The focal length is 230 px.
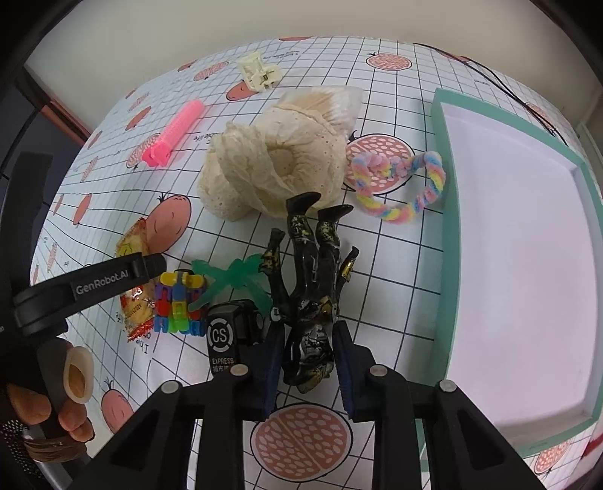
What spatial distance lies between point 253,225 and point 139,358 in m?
0.16

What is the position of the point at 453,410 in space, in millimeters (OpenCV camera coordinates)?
(47, 46, 52)

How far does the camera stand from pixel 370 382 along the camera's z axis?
73mm

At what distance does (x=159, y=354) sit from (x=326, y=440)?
0.474 feet

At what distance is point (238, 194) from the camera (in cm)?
15.0

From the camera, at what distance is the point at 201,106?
23.0 centimetres

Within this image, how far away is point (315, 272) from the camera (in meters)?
0.11

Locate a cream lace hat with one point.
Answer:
(278, 169)

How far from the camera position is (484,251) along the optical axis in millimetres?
127

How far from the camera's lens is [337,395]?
125 millimetres

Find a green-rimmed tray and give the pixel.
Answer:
[515,264]

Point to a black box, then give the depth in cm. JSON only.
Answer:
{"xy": [226, 332], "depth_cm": 11.8}

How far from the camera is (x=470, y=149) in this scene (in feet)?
0.49

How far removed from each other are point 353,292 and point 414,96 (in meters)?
0.23

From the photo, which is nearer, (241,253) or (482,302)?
(482,302)

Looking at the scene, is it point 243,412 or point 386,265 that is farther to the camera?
point 386,265

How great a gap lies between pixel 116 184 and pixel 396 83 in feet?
1.33

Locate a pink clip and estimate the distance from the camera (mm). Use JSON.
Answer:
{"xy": [173, 131], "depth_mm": 213}

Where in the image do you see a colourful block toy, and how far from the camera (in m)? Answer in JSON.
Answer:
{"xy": [177, 300], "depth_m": 0.125}

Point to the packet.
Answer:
[131,248]

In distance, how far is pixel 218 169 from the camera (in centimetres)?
17.0

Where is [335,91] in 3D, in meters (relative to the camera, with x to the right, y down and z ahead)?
(0.027, -0.155, 0.162)

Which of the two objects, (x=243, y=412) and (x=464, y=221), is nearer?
(x=243, y=412)
